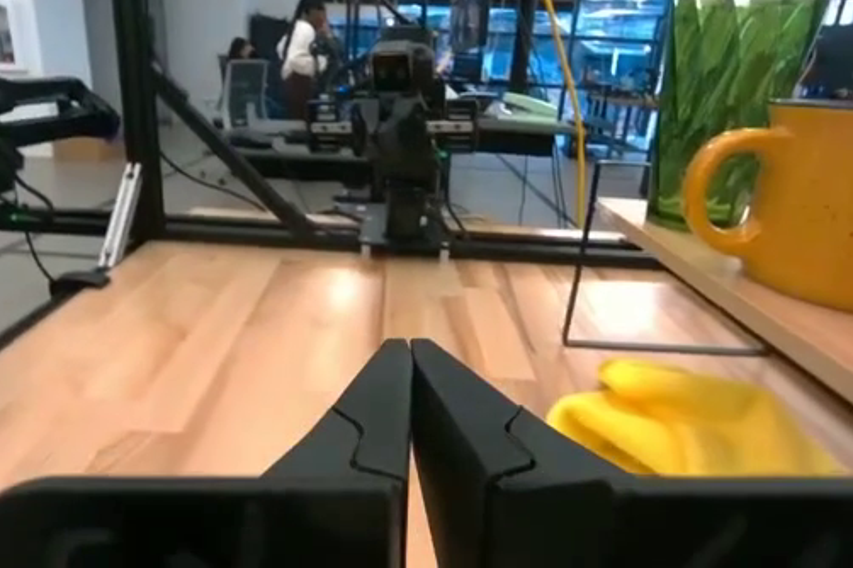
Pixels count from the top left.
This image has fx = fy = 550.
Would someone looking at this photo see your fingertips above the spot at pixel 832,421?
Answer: Yes.
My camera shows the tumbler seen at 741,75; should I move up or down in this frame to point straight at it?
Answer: Up.
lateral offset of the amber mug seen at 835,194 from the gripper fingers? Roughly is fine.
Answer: Right by 0.21 metres.
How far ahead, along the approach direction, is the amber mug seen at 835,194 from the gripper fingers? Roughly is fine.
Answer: 0.16 metres.
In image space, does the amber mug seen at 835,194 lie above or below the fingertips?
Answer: Above.
